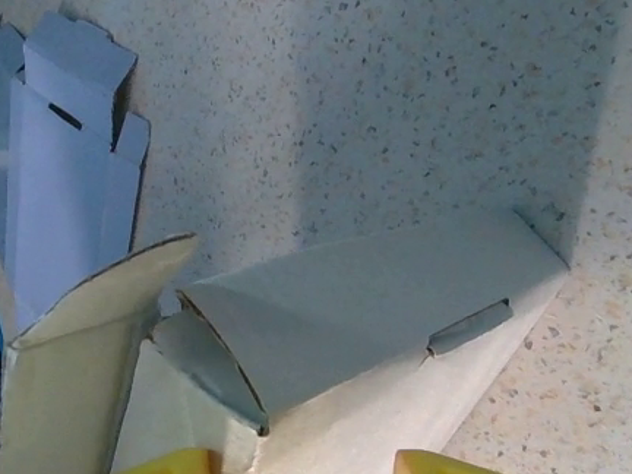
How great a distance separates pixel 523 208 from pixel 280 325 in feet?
0.384

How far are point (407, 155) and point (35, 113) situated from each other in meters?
0.338

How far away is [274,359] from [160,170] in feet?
0.937

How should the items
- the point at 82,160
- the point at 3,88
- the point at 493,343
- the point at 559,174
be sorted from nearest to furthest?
the point at 493,343 → the point at 559,174 → the point at 82,160 → the point at 3,88

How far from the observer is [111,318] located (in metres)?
0.097

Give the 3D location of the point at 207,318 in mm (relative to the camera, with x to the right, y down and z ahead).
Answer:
(-18, 13, 92)

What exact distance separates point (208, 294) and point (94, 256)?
34.7 centimetres

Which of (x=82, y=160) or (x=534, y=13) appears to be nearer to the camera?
(x=534, y=13)

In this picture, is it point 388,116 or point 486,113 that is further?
point 388,116

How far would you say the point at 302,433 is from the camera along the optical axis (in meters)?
0.091

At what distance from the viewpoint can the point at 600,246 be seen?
6.67 inches

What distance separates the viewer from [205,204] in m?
0.320

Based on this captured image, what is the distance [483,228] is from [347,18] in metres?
0.114

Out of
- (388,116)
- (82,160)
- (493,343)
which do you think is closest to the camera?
(493,343)

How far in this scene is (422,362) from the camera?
0.384ft

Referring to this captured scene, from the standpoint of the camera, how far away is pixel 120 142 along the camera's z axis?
1.216ft

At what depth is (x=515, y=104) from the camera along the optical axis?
0.185 metres

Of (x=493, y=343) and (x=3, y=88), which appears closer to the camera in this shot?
(x=493, y=343)

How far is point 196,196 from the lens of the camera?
32.6cm

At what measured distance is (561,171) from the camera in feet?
0.579

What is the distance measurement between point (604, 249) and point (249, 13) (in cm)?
19.5

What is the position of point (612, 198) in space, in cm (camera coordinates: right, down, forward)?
(8.5, -1.1, 16.6)

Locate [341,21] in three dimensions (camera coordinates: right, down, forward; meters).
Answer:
(0.010, -0.087, 0.237)
